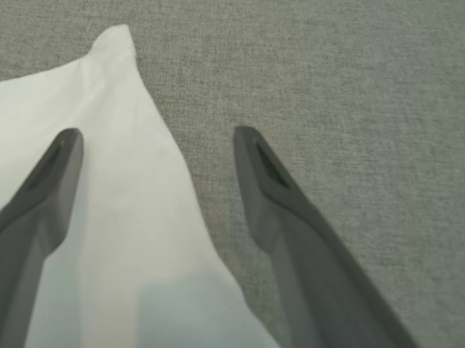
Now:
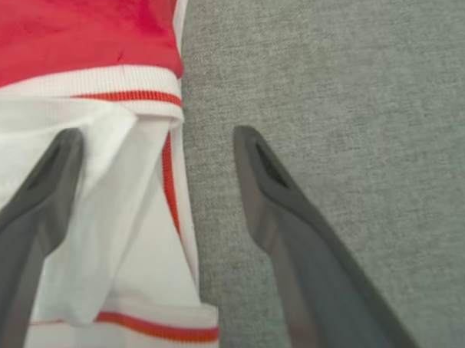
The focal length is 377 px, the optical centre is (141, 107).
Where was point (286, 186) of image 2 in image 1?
on the gripper
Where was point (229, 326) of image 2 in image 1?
out of view
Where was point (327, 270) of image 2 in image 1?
on the gripper
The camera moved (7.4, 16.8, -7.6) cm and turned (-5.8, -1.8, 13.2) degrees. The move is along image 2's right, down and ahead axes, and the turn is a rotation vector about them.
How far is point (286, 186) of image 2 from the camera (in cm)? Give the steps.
In image 1: it moves with the camera, so can't triangulate
Depth by eye ~ 8.5 cm
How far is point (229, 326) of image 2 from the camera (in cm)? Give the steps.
In image 1: out of view, so can't triangulate
Depth by eye ~ 11.7 cm
